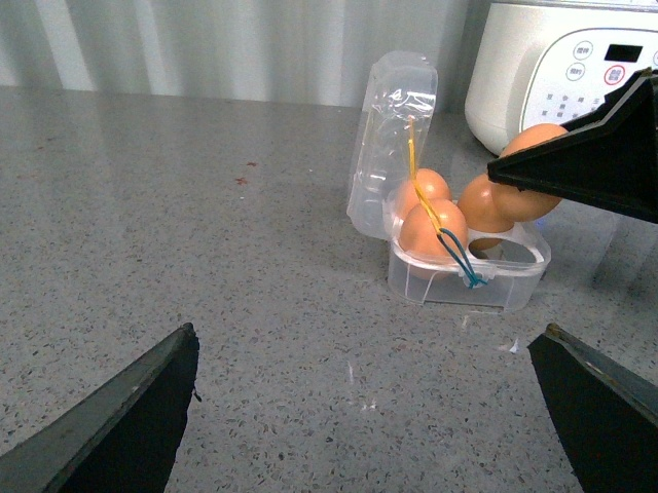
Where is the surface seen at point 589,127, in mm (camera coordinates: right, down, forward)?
(128, -61, 200)

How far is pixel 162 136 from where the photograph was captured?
0.525 m

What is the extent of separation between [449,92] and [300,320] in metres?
0.586

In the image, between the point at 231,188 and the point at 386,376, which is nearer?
the point at 386,376

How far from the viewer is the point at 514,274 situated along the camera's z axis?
244 millimetres

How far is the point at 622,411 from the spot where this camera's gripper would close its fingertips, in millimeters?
53

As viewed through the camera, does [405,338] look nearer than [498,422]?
No

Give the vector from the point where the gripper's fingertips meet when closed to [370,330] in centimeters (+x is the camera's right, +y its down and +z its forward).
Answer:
(1.6, 2.4, 14.1)

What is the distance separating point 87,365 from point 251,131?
0.418m

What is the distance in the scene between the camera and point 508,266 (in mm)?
246

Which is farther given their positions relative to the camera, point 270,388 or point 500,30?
point 500,30

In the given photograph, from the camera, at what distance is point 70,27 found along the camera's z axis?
0.662 m

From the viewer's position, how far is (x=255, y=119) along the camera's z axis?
615 millimetres

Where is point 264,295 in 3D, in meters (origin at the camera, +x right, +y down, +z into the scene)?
(-0.041, 0.027, 0.265)

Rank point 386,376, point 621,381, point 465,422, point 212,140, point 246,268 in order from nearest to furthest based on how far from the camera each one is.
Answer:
point 621,381, point 465,422, point 386,376, point 246,268, point 212,140

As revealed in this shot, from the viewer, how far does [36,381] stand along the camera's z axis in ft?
0.659

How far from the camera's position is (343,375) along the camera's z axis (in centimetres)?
21.3

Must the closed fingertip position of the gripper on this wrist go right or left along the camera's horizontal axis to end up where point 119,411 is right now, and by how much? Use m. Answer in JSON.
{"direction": "left", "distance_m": 0.044}

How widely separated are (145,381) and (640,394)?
9.0 centimetres

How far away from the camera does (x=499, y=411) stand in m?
0.200

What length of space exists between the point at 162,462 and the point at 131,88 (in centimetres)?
77.3

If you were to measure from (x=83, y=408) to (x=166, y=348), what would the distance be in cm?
2.0

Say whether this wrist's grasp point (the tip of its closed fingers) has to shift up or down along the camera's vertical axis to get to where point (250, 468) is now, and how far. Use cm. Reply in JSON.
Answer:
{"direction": "down", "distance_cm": 6.9}

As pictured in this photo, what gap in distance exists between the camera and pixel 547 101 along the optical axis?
0.420 meters

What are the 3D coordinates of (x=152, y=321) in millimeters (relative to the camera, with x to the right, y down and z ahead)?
(-103, 41, 239)

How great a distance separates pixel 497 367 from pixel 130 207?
1.031 feet

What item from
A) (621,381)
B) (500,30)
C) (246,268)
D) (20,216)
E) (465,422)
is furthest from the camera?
(500,30)
